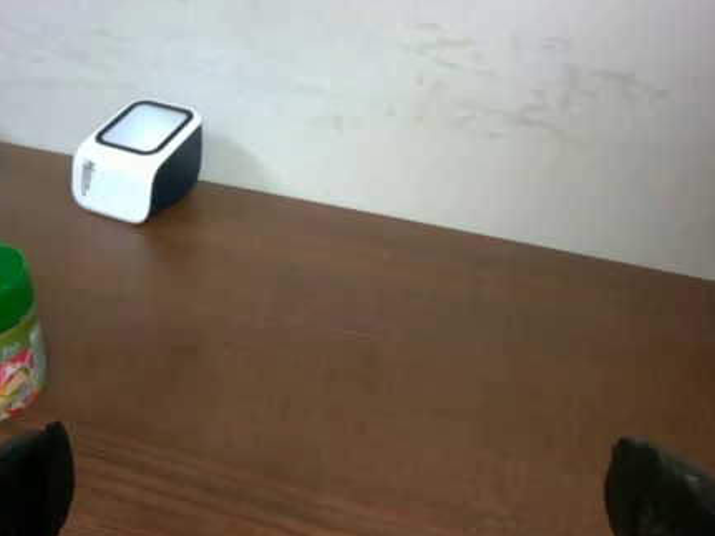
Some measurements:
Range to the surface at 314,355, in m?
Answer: roughly 0.390 m
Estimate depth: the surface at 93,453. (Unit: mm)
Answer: roughly 284 mm
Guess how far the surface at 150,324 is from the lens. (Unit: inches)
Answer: roughly 15.3 in
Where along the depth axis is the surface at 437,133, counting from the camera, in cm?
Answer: roughly 58.7 cm
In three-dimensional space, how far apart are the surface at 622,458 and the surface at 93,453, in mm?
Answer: roughly 278 mm
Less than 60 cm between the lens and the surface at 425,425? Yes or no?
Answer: yes
